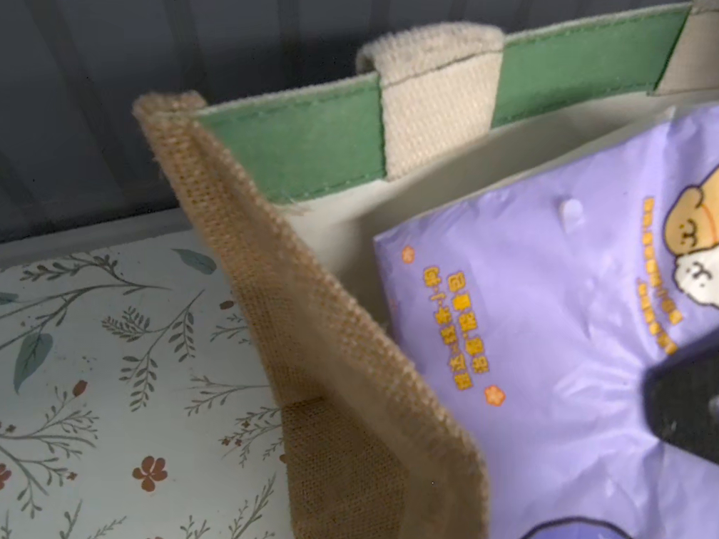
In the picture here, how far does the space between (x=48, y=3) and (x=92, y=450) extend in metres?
0.21

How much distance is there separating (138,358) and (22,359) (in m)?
0.06

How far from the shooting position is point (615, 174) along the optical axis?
4.02 inches

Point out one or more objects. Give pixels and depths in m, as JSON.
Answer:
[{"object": "lavender pack", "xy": [581, 355], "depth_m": 0.106}]

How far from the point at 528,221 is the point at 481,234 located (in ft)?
0.04

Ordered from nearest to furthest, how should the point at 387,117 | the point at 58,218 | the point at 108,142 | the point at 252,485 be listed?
the point at 387,117 < the point at 252,485 < the point at 108,142 < the point at 58,218

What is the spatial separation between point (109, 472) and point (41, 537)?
3.7 cm

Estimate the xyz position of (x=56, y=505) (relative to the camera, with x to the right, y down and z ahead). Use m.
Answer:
(-0.151, 0.115, 0.279)

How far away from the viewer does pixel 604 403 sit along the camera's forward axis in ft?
0.34

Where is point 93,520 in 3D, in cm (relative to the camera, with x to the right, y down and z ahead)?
(-13.3, 12.3, 27.6)

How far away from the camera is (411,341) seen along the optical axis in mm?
123

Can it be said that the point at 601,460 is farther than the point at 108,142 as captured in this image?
No

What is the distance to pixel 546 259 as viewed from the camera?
108 millimetres

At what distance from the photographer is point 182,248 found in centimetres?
35.8

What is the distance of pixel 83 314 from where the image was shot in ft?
1.08

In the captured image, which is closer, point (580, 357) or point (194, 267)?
point (580, 357)

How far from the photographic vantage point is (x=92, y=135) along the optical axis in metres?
0.33

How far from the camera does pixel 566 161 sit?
0.352ft
